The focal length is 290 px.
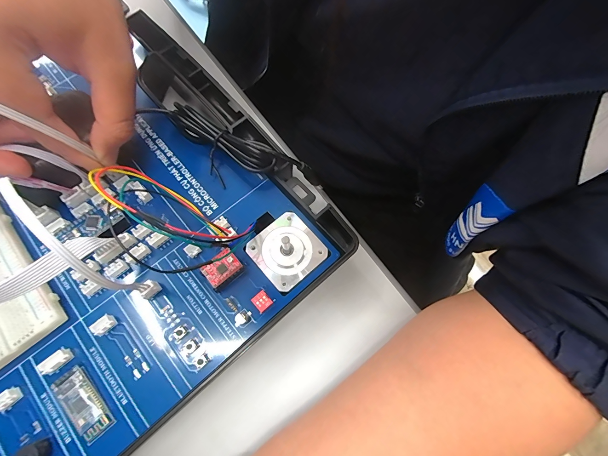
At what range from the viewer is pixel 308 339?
0.684 feet

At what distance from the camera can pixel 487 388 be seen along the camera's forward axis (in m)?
0.140

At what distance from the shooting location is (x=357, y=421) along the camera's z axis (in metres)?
0.147

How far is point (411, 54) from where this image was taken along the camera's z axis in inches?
7.90

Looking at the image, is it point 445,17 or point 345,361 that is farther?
point 345,361

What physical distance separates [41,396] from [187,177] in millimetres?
150

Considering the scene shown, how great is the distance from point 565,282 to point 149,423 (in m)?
0.228

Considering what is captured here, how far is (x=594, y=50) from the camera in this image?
0.120 metres

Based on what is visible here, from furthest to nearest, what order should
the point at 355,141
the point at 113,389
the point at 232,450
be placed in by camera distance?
the point at 355,141
the point at 232,450
the point at 113,389

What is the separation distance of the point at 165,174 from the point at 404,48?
0.188 metres

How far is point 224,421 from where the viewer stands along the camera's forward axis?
0.629 ft

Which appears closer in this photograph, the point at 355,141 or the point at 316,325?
the point at 316,325

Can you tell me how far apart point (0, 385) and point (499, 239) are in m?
0.300

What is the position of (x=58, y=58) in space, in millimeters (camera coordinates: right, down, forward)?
(-124, -85, 147)

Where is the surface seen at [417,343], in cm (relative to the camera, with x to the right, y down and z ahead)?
(6.5, 6.6, 16.7)

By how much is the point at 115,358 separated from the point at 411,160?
265mm

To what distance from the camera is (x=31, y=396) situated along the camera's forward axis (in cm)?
16.0

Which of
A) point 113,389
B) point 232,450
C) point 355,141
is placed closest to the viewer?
point 113,389

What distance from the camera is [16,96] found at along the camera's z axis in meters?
0.135

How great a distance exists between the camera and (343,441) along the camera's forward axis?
0.143m

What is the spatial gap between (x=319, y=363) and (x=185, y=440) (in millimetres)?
98

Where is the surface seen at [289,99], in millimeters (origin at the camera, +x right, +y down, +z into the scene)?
(-15, -136, 307)
